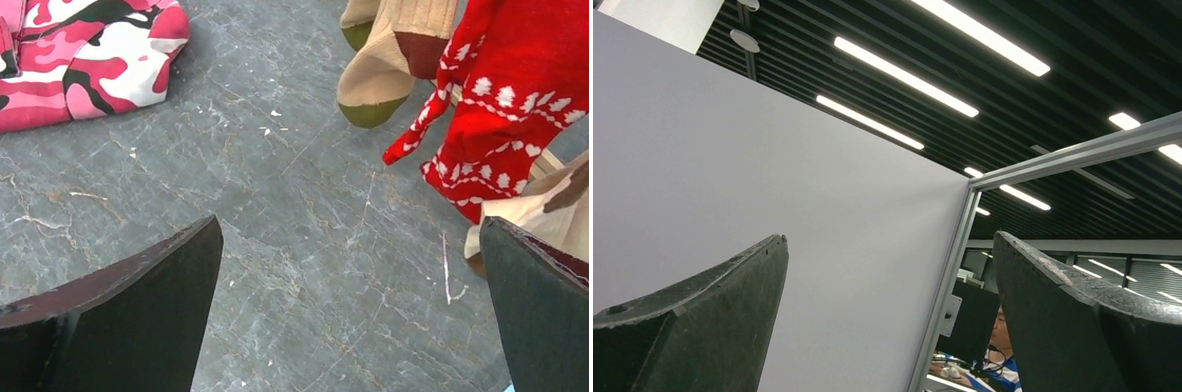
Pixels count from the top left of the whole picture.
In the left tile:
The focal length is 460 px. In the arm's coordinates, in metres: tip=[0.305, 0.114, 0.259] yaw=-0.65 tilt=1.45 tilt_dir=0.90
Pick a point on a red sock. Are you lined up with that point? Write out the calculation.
Red sock: pixel (564, 67)
Where the gripper would land if lowered vertically: (308, 360)
Error right in the picture ~ 0.108 m
Error up in the picture ~ 0.099 m
Picture right, in the arm's axes = (cos(yaw), sin(yaw)) = (cos(-0.65), sin(-0.65)) = (0.796, -0.605)
Picture up, in the arm's axes = (-sin(yaw), cos(yaw)) = (0.605, 0.796)
Move = error right * picture right + error up * picture up = 0.108 * (0.796, -0.605) + 0.099 * (0.605, 0.796) = (0.146, 0.013) m
Goal = tip + move = (0.305, 0.114) + (0.146, 0.013) = (0.451, 0.127) m
Length of the move = sqrt(0.146**2 + 0.013**2) = 0.147 m
Lined up (within 0.02 m)? 0.147 >= 0.02, so no
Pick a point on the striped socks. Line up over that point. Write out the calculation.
Striped socks: pixel (406, 15)
Where the gripper would land if lowered vertically: (308, 360)
Error right in the picture ~ 0.043 m
Error up in the picture ~ 0.178 m
Picture right, in the arm's axes = (cos(yaw), sin(yaw)) = (cos(-0.65), sin(-0.65)) = (0.796, -0.605)
Picture up, in the arm's axes = (-sin(yaw), cos(yaw)) = (0.605, 0.796)
Move = error right * picture right + error up * picture up = 0.043 * (0.796, -0.605) + 0.178 * (0.605, 0.796) = (0.142, 0.116) m
Goal = tip + move = (0.305, 0.114) + (0.142, 0.116) = (0.447, 0.230) m
Length of the move = sqrt(0.142**2 + 0.116**2) = 0.183 m
Already lined up (within 0.02 m)? 0.183 >= 0.02, so no
